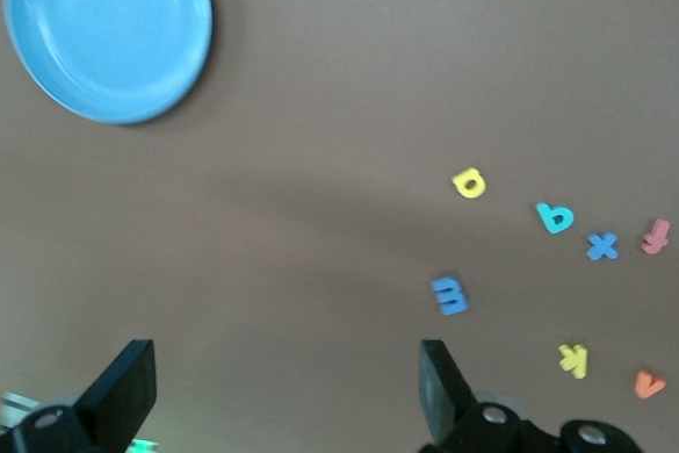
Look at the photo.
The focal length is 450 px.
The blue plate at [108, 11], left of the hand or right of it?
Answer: Left
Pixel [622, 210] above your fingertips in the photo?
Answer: Yes
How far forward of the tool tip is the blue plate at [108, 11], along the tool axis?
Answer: 279 millimeters
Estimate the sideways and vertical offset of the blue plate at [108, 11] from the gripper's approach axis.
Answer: Left 189 millimeters, up 199 millimeters
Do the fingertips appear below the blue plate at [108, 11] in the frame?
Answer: Yes
